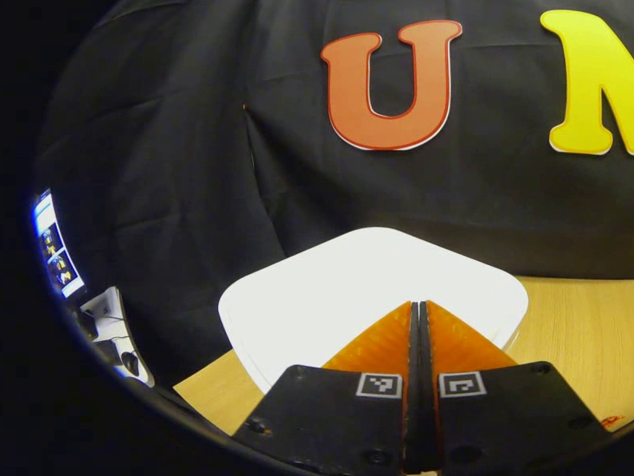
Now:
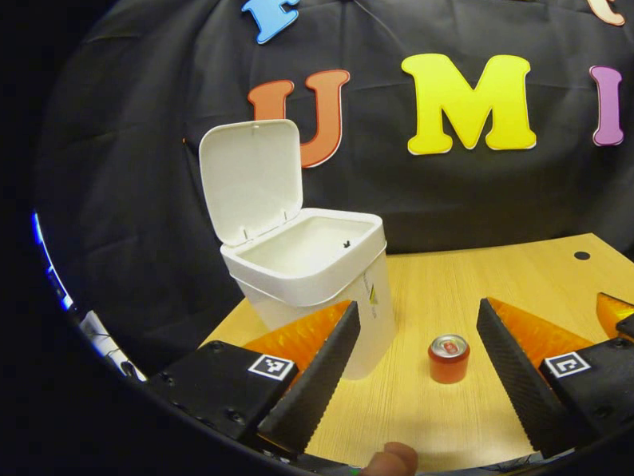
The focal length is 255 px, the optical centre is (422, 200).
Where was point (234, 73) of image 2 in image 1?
[304, 29]
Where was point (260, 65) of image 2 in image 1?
[337, 19]
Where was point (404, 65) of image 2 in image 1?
[544, 19]
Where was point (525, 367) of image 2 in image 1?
on the gripper
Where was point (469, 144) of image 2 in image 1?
[633, 148]
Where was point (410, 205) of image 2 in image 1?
[538, 221]
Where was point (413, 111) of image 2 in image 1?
[560, 85]
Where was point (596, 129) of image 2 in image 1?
out of view
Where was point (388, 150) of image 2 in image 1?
[518, 138]
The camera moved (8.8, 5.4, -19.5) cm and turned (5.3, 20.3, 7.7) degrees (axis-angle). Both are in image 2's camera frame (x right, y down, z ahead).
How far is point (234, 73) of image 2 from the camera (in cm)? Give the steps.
In image 1: (304, 29)
Lens distortion: too large to triangulate
Depth by eye ≈ 54.3 cm
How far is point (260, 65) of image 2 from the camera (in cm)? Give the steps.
In image 1: (337, 19)
Lens distortion: too large to triangulate
Depth by eye ≈ 55.4 cm
